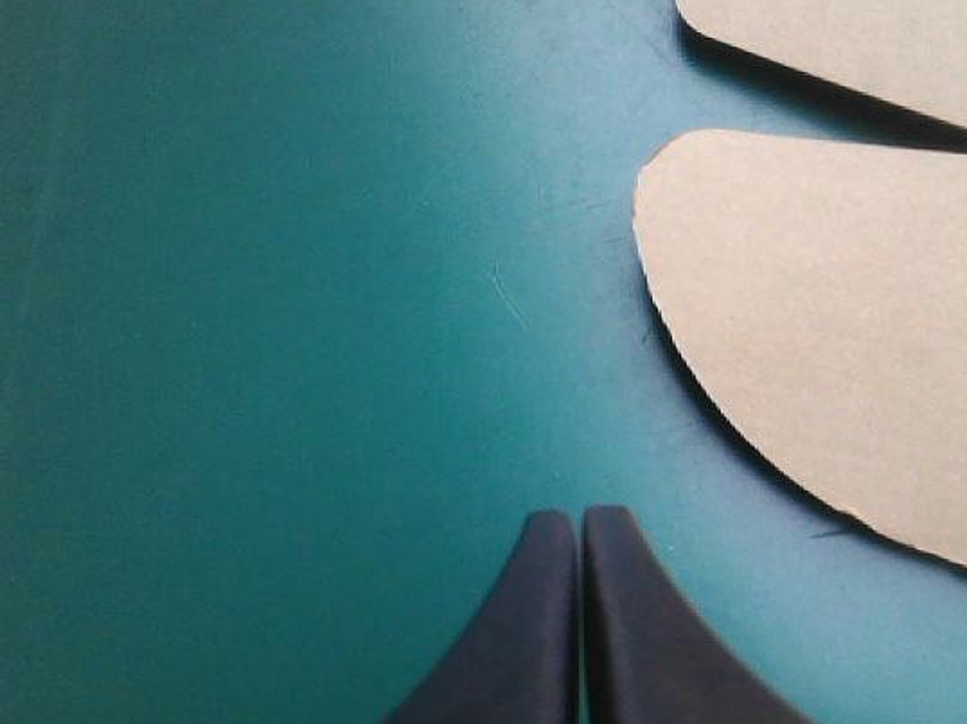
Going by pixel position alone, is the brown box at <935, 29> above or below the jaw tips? above
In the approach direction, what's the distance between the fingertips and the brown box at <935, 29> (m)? approx. 0.135m
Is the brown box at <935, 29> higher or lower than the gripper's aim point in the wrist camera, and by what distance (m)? up by 0.066m
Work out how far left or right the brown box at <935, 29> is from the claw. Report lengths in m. right by 0.091m
